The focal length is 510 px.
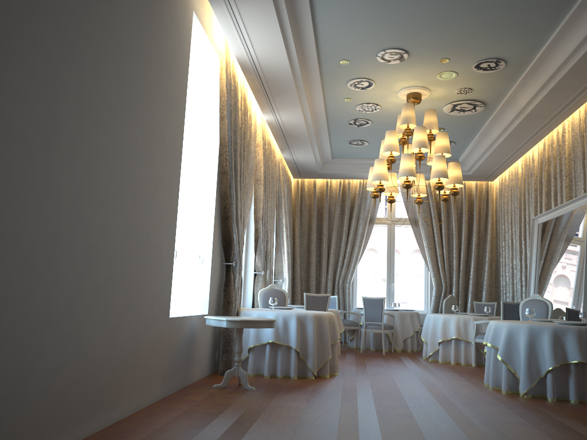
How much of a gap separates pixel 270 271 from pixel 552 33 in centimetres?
587

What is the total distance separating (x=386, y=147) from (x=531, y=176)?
13.8ft

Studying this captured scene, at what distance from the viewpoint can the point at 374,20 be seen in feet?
19.9

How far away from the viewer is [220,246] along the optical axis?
22.6ft

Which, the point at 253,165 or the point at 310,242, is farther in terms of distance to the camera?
the point at 310,242

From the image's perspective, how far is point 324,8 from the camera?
5847 mm

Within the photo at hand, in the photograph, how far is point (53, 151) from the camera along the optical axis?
9.96ft

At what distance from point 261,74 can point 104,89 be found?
3.72 metres

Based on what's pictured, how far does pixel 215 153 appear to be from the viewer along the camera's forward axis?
264 inches

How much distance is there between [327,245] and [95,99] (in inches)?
377

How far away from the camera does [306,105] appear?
825cm

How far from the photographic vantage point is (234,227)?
686 centimetres

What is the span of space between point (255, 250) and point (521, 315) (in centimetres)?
450

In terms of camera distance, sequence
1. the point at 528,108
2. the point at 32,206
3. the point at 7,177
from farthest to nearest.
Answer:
the point at 528,108, the point at 32,206, the point at 7,177

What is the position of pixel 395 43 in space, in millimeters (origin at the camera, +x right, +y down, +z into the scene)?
(1322, -2285, 6567)

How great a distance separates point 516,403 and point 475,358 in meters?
3.18

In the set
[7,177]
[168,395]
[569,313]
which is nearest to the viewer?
[7,177]

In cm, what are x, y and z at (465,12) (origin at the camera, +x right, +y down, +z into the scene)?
(197, -237, 582)

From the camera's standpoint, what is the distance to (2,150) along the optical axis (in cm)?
260

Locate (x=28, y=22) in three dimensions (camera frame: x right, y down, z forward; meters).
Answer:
(-1.45, -1.08, 2.78)

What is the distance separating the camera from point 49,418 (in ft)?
10.0

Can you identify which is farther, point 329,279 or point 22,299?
point 329,279

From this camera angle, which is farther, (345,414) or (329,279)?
(329,279)
